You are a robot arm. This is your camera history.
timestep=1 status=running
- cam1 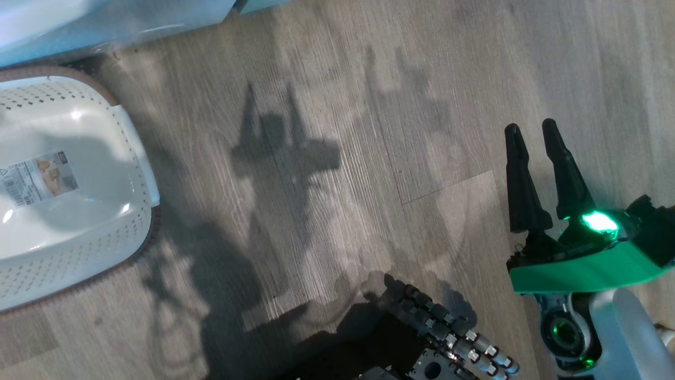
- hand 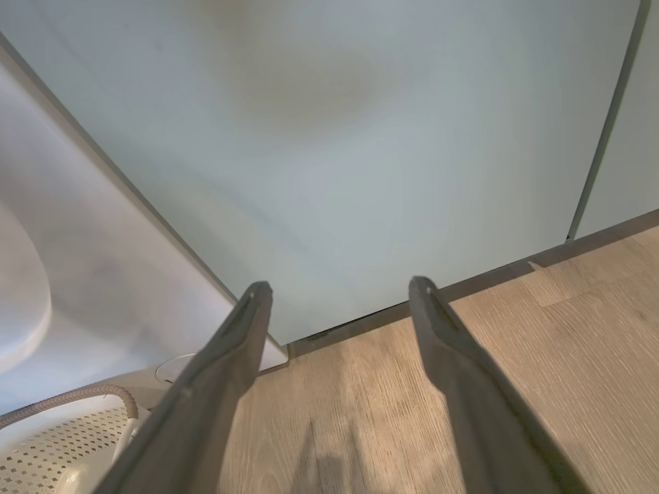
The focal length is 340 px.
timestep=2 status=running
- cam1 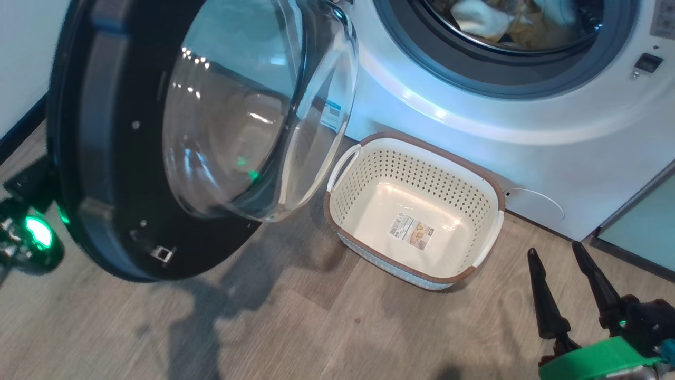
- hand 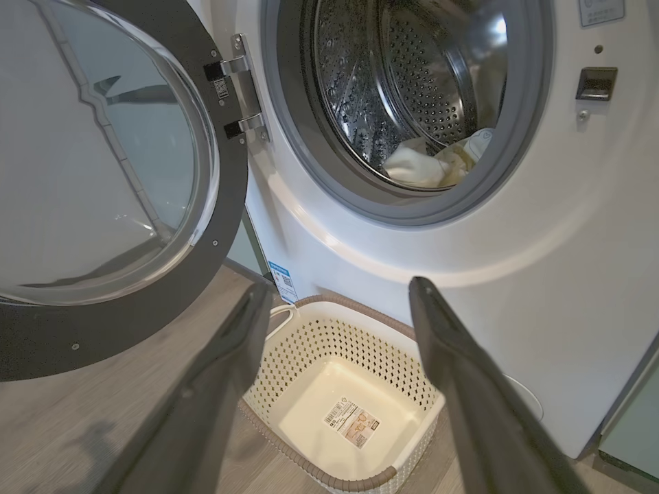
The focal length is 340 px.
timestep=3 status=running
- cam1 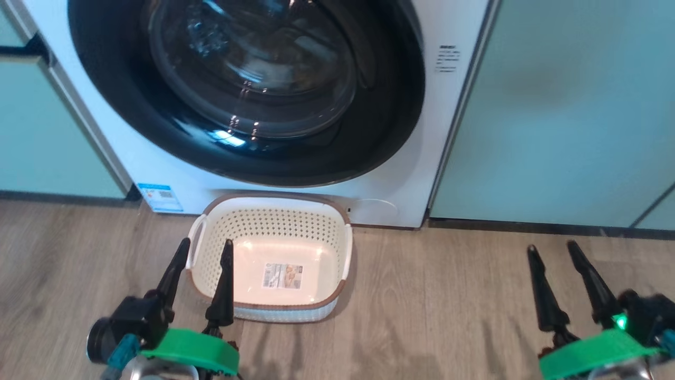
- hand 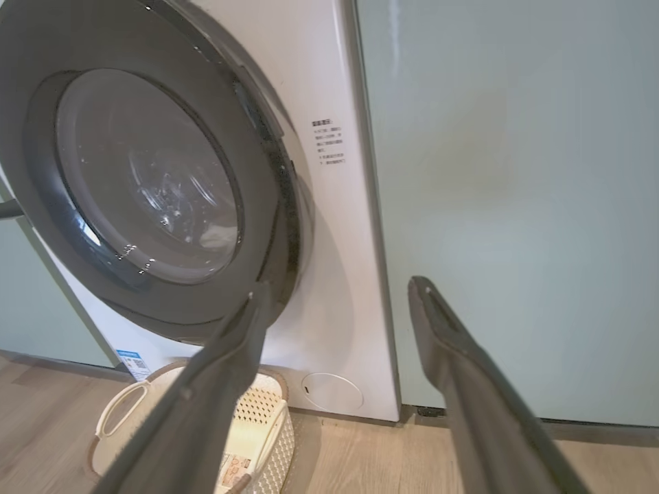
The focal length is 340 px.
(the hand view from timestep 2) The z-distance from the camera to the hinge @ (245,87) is 45 cm.
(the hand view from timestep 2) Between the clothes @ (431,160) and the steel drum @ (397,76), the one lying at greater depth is the steel drum.
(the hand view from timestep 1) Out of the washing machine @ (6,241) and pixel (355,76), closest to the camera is pixel (355,76).
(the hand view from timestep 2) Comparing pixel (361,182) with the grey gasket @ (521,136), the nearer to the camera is the grey gasket @ (521,136).
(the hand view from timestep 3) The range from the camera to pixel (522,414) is 6 cm.
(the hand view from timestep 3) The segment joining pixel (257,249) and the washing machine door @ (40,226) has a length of 36 cm.
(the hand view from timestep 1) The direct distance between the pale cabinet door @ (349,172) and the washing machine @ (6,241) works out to 29 cm.
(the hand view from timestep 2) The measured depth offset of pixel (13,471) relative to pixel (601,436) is 22 cm.
